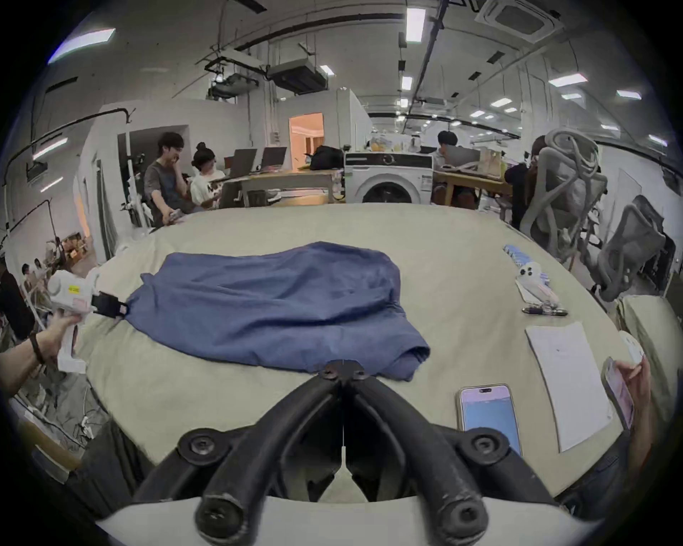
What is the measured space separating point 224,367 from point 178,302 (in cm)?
19.7

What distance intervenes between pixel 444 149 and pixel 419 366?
1.64 meters

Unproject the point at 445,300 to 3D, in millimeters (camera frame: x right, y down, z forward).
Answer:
(178, 47, 317)

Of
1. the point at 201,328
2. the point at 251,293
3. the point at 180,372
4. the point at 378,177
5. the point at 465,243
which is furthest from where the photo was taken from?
the point at 378,177

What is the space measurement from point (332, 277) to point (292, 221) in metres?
0.46

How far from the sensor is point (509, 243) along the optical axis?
1.687 feet

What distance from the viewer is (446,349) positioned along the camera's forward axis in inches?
9.21

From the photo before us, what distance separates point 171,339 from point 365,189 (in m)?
1.28

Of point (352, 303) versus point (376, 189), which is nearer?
point (352, 303)

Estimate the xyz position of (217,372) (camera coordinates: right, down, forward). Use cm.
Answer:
(-16.1, 12.9, 21.3)

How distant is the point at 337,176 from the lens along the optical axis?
1.18m

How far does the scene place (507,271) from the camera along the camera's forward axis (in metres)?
0.38

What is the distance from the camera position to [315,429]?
2.44 inches

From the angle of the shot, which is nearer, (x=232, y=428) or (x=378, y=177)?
(x=232, y=428)

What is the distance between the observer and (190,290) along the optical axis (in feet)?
1.11

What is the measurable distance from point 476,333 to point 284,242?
0.52 meters

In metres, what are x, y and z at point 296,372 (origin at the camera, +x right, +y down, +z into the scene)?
(-0.055, 0.120, 0.223)

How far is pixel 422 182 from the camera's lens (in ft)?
3.75

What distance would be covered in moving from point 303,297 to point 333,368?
9.97 inches

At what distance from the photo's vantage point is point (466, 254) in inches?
17.76

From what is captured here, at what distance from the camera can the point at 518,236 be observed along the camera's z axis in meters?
0.57

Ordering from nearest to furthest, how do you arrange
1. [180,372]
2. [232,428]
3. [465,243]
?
[232,428]
[180,372]
[465,243]

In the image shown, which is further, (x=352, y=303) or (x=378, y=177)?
(x=378, y=177)
